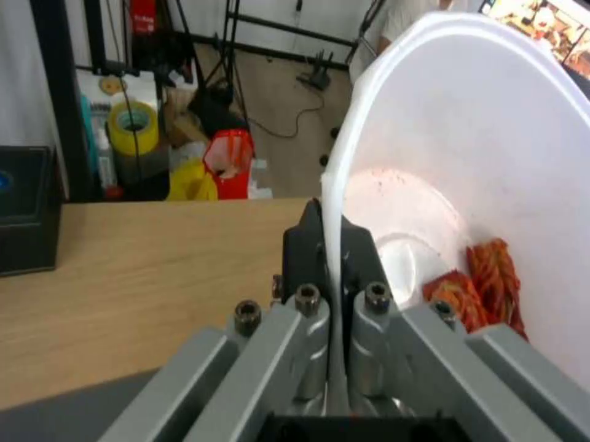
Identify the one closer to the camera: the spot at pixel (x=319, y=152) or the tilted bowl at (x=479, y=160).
the tilted bowl at (x=479, y=160)

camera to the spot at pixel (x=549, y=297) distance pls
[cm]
20 centimeters

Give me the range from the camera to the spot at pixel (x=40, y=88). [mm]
617 millimeters

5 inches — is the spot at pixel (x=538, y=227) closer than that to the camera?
no

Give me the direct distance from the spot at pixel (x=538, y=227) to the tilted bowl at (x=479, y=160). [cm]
5 centimeters

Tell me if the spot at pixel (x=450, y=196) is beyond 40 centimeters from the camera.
no

